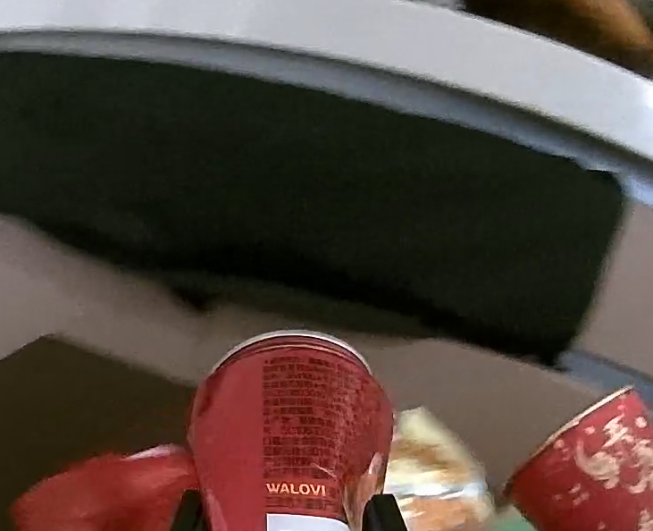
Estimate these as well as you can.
Q1. If I'm looking through this camera, how far away is the spot at pixel (82, 308)? Answer in a sentence.
A1. From the viewpoint of this photo, the spot at pixel (82, 308) is 491 millimetres away.

Q2. If I'm looking through this camera, how far away is the spot at pixel (626, 270)? Answer in a sentence.
A2. From the viewpoint of this photo, the spot at pixel (626, 270) is 378 millimetres away.

Q3. If I'm looking through this camera, how far away is the spot at pixel (408, 429)? Answer in a sentence.
A3. From the viewpoint of this photo, the spot at pixel (408, 429) is 330 millimetres away.

Q4. If I'm looking through this camera, how far away is the spot at pixel (443, 417)? Answer in a sentence.
A4. From the viewpoint of this photo, the spot at pixel (443, 417) is 436 millimetres away.

Q5. If I'm looking through this camera, how far away is the spot at pixel (245, 29)? Answer in a sentence.
A5. From the viewpoint of this photo, the spot at pixel (245, 29) is 377 millimetres away.

Q6. If I'm looking through this camera, how far away is the spot at pixel (596, 29)? Answer in a sentence.
A6. From the viewpoint of this photo, the spot at pixel (596, 29) is 496 millimetres away.

